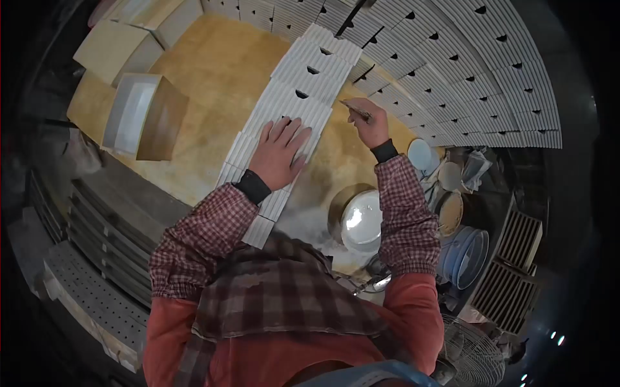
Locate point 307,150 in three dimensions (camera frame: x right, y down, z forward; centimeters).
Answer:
(1.0, -6.8, 37.3)

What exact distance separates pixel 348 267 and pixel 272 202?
1.356ft

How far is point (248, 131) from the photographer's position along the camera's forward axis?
13.87 inches

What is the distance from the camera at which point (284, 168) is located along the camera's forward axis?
0.339m

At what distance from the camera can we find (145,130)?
1.033 ft

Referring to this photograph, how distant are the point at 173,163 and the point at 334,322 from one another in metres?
0.555

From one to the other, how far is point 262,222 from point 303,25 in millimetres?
519

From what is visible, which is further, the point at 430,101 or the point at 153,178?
the point at 153,178

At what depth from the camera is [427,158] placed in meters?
0.634

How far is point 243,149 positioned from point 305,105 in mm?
148

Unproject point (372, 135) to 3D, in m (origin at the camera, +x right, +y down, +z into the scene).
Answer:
(0.122, -0.091, 0.327)

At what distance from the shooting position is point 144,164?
1.481ft

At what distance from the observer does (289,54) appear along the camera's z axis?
347mm

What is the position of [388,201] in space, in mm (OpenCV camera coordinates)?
(157, 27, 342)

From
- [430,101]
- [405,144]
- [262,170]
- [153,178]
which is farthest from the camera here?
[405,144]

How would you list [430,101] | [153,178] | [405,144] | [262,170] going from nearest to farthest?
[262,170]
[430,101]
[153,178]
[405,144]

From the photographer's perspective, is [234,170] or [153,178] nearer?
[234,170]

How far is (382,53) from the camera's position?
0.382 meters

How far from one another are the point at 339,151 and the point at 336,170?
0.203 feet

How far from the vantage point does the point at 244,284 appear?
9.74 inches

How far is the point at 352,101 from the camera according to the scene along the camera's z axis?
0.333 meters

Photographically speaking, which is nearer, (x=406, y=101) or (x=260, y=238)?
(x=260, y=238)

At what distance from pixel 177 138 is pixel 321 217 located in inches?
19.47
